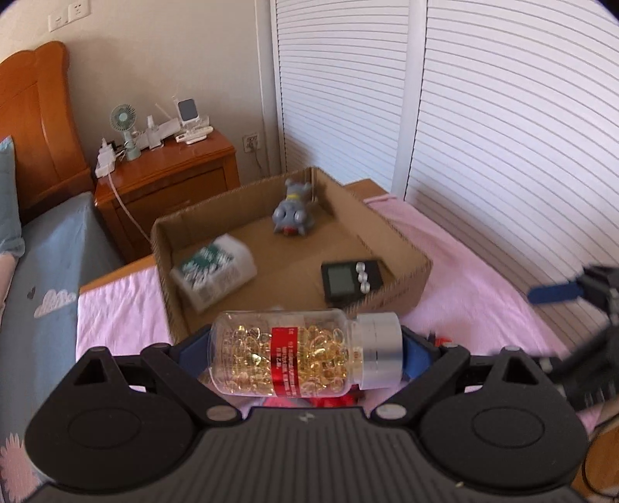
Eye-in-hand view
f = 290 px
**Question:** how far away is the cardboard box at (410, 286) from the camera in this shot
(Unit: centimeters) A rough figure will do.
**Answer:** Estimated at 27 cm.

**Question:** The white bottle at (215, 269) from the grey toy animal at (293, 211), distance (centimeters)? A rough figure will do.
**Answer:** Around 14 cm, point to point.

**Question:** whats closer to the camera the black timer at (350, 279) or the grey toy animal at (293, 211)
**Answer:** Pretty sure it's the black timer.

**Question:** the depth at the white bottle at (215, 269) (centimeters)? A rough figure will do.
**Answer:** Approximately 29 cm.

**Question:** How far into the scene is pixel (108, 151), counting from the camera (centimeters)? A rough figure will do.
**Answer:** Roughly 77 cm.

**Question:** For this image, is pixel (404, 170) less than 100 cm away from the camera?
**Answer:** Yes

